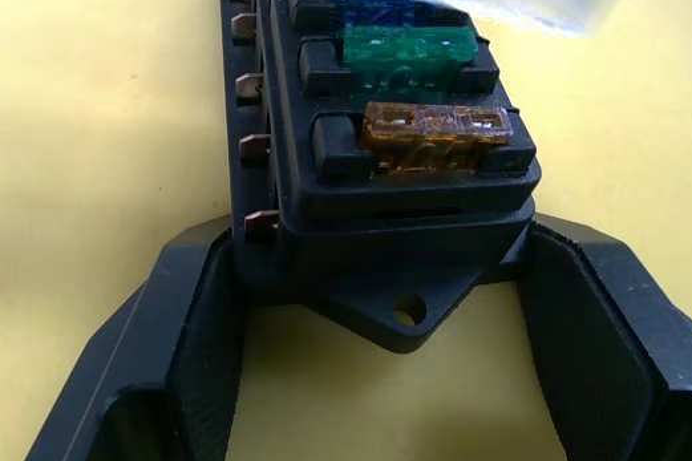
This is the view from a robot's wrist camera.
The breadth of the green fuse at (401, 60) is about 1 cm.
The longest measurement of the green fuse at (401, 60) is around 2 cm.
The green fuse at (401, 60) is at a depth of 8 cm.
